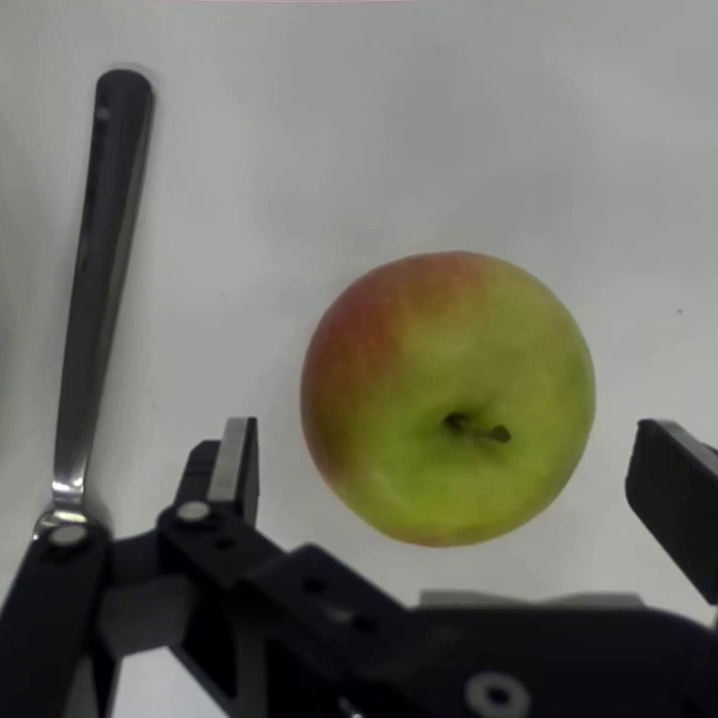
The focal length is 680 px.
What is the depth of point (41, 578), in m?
0.098
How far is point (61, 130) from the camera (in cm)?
18.8
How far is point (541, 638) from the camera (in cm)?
8.2
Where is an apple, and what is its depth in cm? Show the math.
Pixel: (447, 395)
Endpoints: (301, 406), (593, 390)
Apparent size = √((593 - 301)² + (406 - 390)²) = 292 px
Actual size ≈ 6.3 cm
Distance = focal length × actual size / apparent size = 680 × 6.3 / 292 = 14.7 cm
